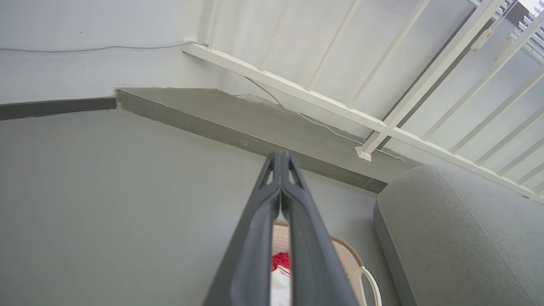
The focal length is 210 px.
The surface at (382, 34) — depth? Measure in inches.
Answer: 30.1
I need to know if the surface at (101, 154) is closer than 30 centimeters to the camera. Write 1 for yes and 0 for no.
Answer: 0
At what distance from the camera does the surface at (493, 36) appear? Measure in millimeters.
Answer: 720
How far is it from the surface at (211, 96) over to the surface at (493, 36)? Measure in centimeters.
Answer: 110.5
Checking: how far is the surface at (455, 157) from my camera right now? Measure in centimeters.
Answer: 94.4
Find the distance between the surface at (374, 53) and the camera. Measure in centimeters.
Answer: 79.5
